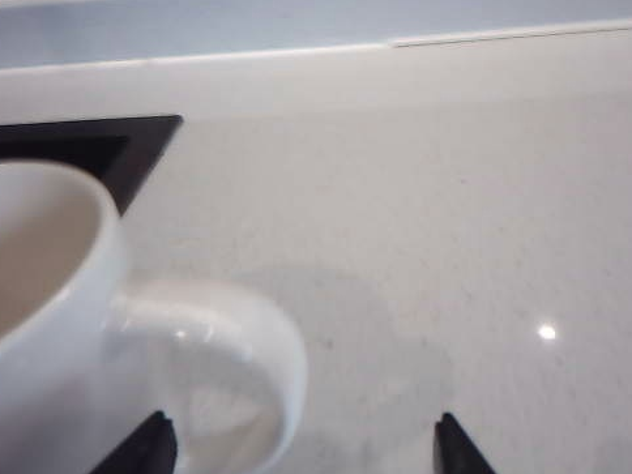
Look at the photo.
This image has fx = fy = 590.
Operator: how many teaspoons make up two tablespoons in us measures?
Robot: six teaspoons
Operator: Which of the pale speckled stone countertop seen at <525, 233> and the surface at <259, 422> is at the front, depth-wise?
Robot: surface at <259, 422>
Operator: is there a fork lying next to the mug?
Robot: no, there's no fork
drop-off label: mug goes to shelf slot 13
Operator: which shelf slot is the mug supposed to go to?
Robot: slot 13
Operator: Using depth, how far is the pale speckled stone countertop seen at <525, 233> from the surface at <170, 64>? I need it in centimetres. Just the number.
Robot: 33.0
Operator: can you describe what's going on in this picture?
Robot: a white mug sits at the left on a pale, speckled surface, with its handle facing right. behind it is a dark, angular object or recess, and a pale strip runs along the back. two dark gripper tips poke in at the bottom.
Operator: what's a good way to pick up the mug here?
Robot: grip it by the handle
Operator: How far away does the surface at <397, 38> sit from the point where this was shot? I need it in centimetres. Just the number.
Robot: 44.7
